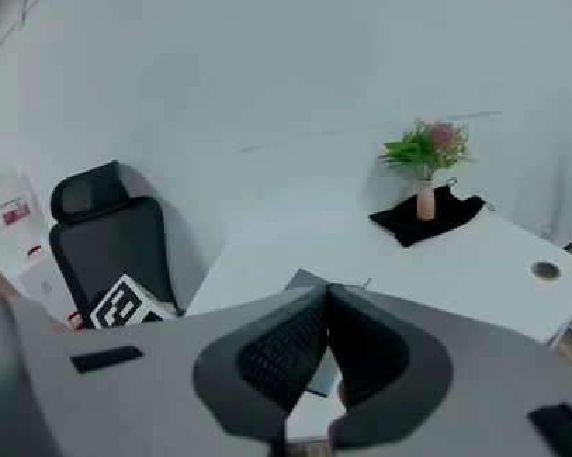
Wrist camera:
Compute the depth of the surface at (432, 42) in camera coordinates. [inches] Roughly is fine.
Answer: ~17 inches
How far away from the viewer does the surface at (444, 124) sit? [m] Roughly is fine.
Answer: ~0.43 metres
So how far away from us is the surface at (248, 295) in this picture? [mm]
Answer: ~511 millimetres
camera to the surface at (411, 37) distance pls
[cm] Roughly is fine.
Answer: ~43 centimetres
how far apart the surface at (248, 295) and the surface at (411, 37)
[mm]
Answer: ~902 millimetres
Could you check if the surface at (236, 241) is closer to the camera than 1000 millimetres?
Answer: yes
